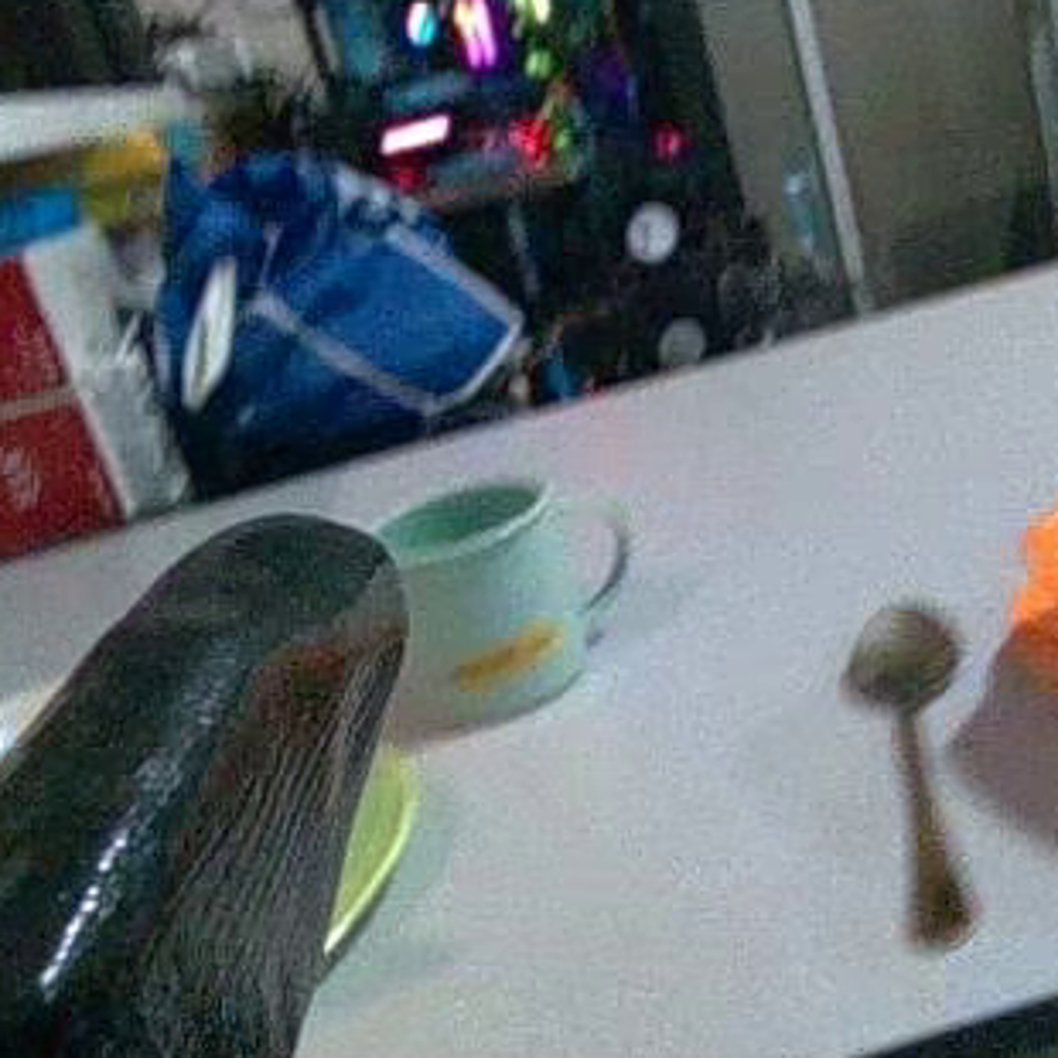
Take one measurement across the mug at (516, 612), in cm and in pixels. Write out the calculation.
True size ≈ 9.2 cm
Endpoints: (495, 482), (531, 704)
Apparent size = √((531 - 495)² + (704 - 482)²) = 225 px
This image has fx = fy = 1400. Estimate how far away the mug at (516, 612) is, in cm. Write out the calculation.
Distance from the camera = focal length × true size / apparent size = 1400 × 9.2 / 225 = 57.2 cm
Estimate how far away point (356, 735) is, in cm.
9.5
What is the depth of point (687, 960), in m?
0.38
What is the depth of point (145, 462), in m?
1.00
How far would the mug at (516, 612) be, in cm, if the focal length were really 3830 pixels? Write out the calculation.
Distance from the camera = focal length × true size / apparent size = 3830 × 9.2 / 225 = 156.6 cm
